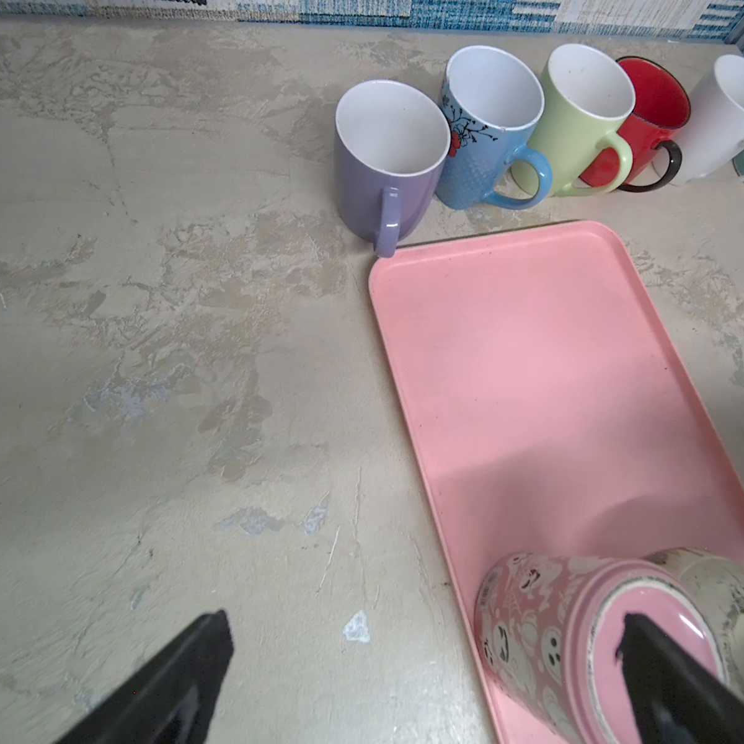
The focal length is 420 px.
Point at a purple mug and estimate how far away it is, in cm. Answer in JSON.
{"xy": [392, 128], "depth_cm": 34.7}
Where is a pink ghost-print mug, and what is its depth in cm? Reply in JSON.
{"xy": [553, 606], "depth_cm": 20.4}
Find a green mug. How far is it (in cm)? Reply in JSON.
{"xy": [586, 81], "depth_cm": 38.5}
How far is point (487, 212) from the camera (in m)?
0.42
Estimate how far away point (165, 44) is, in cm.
39.7
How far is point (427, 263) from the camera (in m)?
0.37
